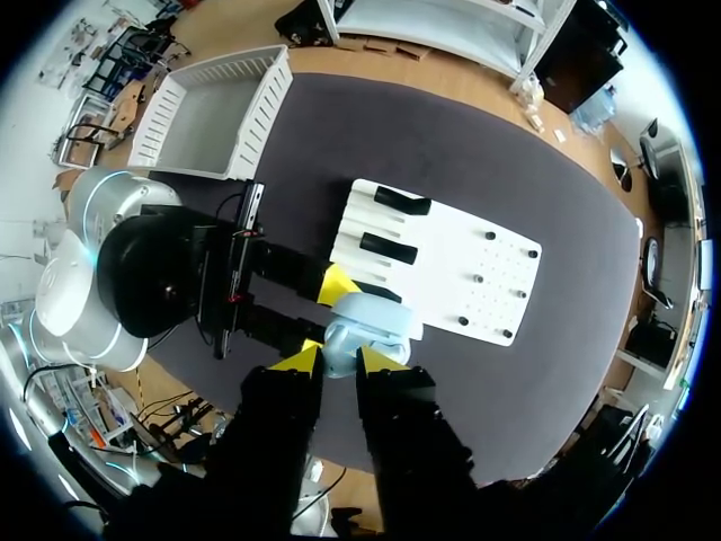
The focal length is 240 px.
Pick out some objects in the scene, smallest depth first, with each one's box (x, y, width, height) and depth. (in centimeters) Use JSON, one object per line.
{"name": "white pegboard", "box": [330, 179, 212, 167], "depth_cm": 28.8}
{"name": "white plastic basket", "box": [128, 45, 165, 134], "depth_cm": 35.5}

